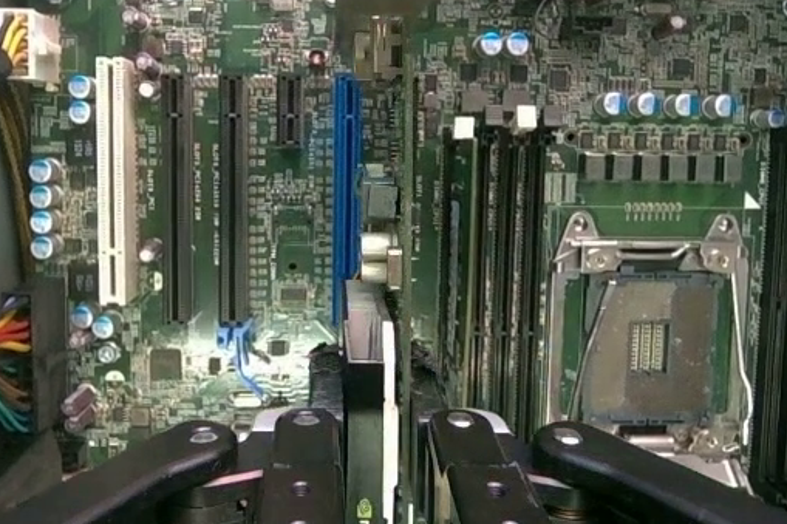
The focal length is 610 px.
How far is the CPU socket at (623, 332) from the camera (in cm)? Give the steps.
True span ≈ 7.3 cm
Endpoints: (548, 332), (742, 334)
Apparent span = sqrt((742 - 548)^2 + (334 - 332)^2) = 194 px
Distance from the camera = focal length * true span / apparent span = 610 * 7.3 / 194 = 23.0 cm
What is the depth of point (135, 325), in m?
0.225
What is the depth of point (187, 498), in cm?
9.1
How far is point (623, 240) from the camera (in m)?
0.227
